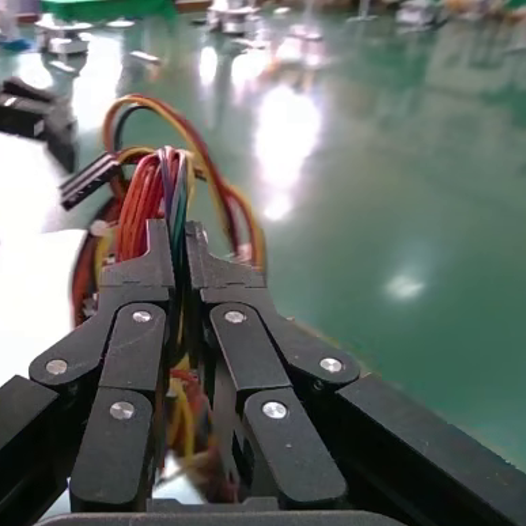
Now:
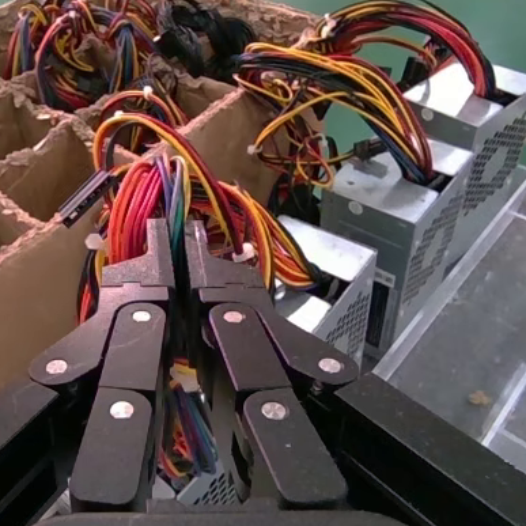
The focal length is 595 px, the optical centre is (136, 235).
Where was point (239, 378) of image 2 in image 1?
on the gripper
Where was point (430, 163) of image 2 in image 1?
out of view
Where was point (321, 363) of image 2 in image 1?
on the gripper
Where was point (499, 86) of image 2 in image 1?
out of view
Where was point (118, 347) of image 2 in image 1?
on the gripper
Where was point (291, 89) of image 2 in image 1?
out of view
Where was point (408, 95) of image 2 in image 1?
out of view
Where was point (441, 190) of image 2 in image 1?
out of view
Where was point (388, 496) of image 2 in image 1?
on the gripper
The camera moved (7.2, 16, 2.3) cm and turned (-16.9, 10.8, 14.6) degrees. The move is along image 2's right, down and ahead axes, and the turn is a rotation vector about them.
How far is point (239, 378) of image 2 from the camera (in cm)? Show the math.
Match in image 1: it moves with the camera, so can't triangulate
Estimated depth ≈ 9.8 cm
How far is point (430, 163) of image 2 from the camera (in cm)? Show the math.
Match in image 1: out of view, so can't triangulate
Estimated depth ≈ 36.3 cm
